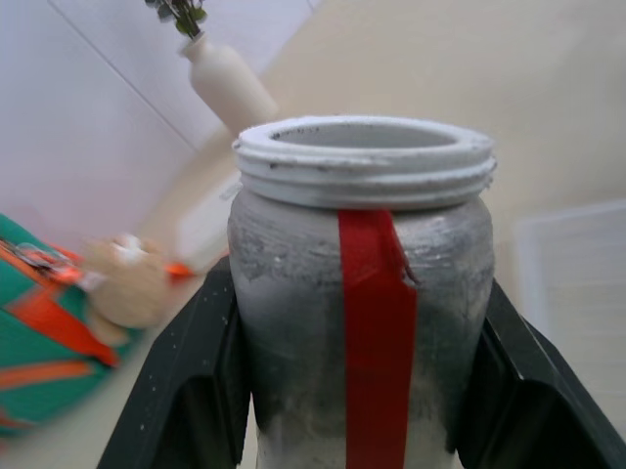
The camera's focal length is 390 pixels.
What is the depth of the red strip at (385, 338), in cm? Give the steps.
Real size ≈ 1.0 cm
Opposite edges: (345, 340), (414, 338)
Size in the image = sqrt((414 - 345)^2 + (340 - 338)^2) = 69 px
Distance = focal length * real size / size in the image = 390 * 1.0 / 69 = 5.7 cm
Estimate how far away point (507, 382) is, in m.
0.06
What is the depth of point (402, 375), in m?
0.06
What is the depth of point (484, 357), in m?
0.06
